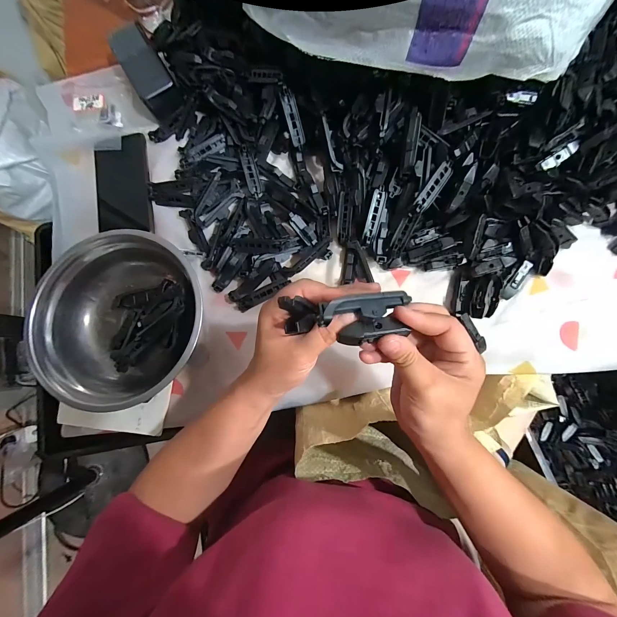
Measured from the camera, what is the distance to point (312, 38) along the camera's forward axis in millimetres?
293

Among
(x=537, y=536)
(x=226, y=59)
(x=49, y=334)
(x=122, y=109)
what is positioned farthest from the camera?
(x=122, y=109)

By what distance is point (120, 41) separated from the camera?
395mm

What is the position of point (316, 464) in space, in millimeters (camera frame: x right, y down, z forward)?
(10, 184, 329)

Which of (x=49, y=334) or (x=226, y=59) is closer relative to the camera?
(x=49, y=334)

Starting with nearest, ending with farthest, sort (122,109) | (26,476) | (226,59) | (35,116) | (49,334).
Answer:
(49,334)
(226,59)
(122,109)
(35,116)
(26,476)

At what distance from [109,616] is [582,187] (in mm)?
588

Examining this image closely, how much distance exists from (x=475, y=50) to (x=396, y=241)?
18.4 centimetres

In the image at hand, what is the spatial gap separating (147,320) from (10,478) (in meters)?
1.02

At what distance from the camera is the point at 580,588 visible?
21.7 centimetres

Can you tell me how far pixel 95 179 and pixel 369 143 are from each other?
0.39 metres

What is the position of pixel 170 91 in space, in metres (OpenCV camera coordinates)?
(-0.197, -0.309, 0.397)

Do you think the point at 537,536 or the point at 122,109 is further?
the point at 122,109

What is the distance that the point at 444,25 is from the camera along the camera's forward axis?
0.815 ft

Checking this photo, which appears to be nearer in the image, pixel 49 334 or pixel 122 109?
pixel 49 334

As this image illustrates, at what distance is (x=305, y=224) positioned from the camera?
36.7 cm

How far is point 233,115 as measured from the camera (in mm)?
376

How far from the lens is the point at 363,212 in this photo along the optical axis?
1.198 ft

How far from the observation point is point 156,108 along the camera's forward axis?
1.299ft

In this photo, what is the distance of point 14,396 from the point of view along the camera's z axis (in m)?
0.96

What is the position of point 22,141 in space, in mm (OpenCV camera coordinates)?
(-775, -451, 756)

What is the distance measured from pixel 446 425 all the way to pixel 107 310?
0.42m

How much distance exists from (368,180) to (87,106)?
0.43 metres
